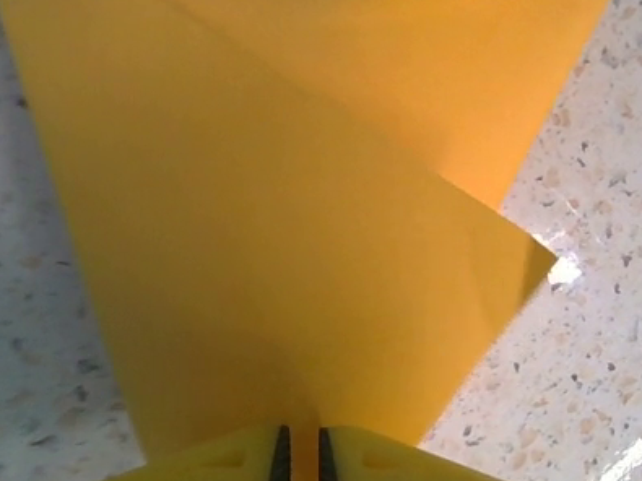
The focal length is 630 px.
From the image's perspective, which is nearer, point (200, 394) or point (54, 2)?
point (54, 2)

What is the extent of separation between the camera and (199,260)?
0.347 ft

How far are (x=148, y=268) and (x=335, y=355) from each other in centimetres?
3.7

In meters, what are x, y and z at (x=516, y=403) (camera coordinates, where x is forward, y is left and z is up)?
(0.130, -0.039, -0.033)

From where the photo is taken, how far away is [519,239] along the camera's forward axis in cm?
11.9

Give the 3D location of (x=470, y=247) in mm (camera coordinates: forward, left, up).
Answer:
(117, -27, -1)

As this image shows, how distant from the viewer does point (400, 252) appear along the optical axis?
0.114m

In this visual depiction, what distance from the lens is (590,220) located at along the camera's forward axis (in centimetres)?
12.7

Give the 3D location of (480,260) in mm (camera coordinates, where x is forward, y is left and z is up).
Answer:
(118, -29, -4)

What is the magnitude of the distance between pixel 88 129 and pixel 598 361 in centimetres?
10.9

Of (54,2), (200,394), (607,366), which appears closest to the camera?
(54,2)

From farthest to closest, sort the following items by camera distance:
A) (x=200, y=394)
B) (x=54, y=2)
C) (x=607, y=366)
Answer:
(x=607, y=366)
(x=200, y=394)
(x=54, y=2)

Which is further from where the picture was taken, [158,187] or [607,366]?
[607,366]

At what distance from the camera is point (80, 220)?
101 millimetres

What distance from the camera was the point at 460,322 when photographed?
0.120 metres

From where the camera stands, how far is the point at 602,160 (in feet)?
0.413

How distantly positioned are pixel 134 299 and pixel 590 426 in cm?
9.7

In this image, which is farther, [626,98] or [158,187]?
[626,98]

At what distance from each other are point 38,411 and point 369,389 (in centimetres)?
5.9

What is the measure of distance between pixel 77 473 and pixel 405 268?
0.069m

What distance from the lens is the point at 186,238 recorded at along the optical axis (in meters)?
0.104

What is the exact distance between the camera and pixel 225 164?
103 millimetres
